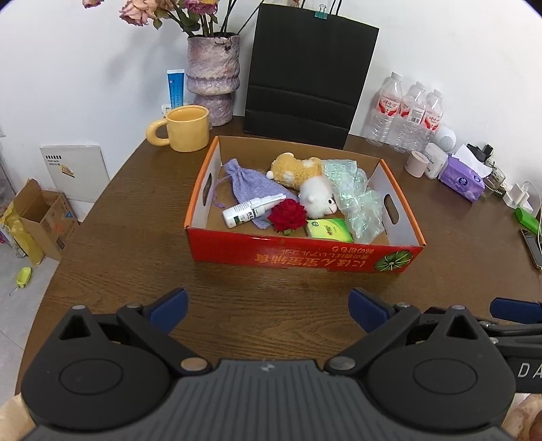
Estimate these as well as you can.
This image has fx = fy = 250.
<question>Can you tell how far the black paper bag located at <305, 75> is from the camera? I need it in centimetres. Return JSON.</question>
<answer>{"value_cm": 47.5}</answer>
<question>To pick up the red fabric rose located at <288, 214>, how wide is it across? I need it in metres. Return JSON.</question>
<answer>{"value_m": 0.057}</answer>
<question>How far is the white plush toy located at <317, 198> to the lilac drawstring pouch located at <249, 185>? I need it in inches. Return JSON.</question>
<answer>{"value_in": 4.7}</answer>
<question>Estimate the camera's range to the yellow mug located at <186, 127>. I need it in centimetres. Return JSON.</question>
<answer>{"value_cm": 47.4}</answer>
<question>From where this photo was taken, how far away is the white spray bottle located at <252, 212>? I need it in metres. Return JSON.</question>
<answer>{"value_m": 0.374}</answer>
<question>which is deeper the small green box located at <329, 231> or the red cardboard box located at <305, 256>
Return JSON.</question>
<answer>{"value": "small green box"}</answer>
